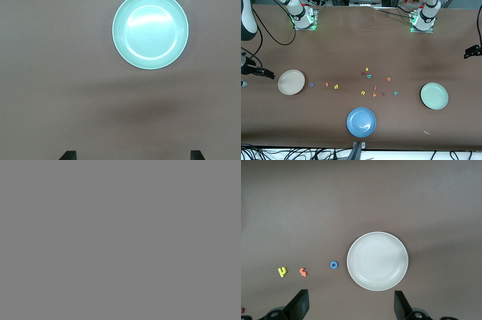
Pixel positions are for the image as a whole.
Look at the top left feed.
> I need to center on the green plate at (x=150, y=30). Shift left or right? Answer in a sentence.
The lateral correction needed for the green plate at (x=150, y=30) is to the right.
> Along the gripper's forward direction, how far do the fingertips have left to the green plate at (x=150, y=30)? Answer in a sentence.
Looking down the gripper's axis, the fingertips are behind the green plate at (x=150, y=30) by 36.8 centimetres.
